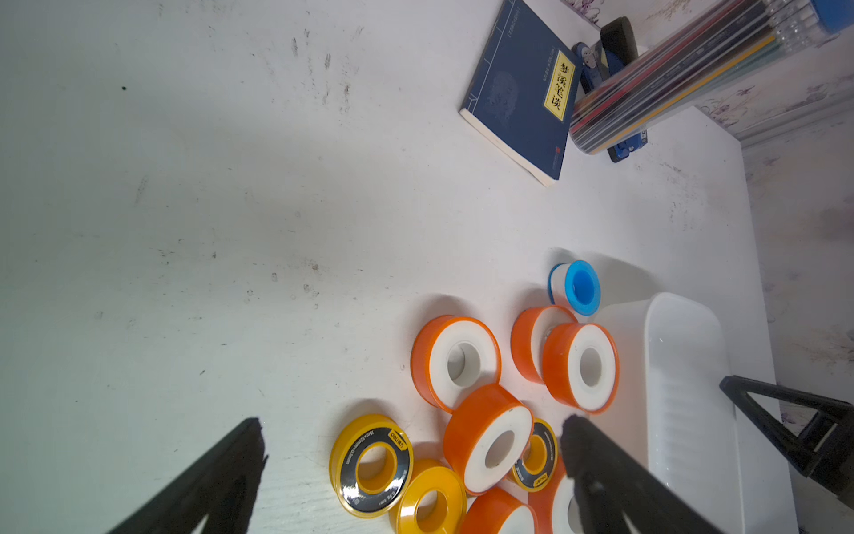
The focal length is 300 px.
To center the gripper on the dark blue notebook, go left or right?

right

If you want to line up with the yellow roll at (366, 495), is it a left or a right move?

left

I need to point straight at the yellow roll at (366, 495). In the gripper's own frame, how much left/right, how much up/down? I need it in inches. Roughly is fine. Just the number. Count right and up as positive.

-1, -5

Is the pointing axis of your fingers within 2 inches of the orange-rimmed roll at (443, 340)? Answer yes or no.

no

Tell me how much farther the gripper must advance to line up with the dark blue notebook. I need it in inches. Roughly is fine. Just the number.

12

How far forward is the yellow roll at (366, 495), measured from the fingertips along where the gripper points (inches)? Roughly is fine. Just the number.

2

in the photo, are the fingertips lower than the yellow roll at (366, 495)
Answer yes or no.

no

